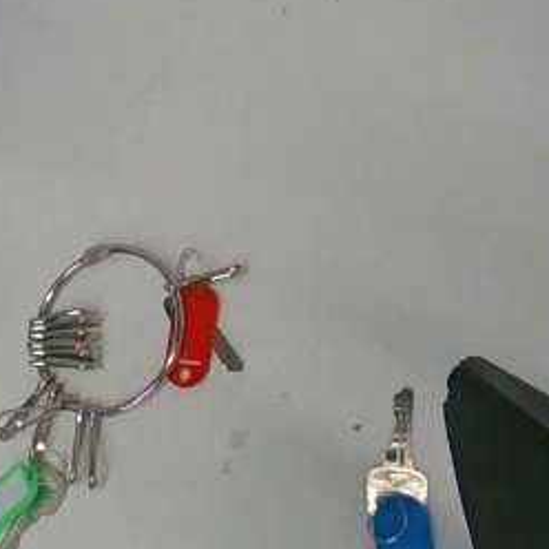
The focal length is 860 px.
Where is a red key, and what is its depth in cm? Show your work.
Location: (198, 299)
Endpoints: (189, 385), (200, 284)
Size in pixels = sqrt((200 - 189)**2 + (385 - 284)**2) = 102 px
Real size ~ 4.7 cm
Depth = focal length * real size / size in pixels = 860 * 4.7 / 102 = 39.6 cm
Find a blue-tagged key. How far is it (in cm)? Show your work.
Location: (399, 521)
Endpoints: (369, 510), (426, 504)
Size in pixels = sqrt((426 - 369)**2 + (510 - 504)**2) = 57 px
Real size ~ 2.2 cm
Depth = focal length * real size / size in pixels = 860 * 2.2 / 57 = 33.2 cm
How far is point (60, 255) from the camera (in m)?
0.443
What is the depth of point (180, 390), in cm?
39.5
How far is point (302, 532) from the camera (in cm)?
35.6
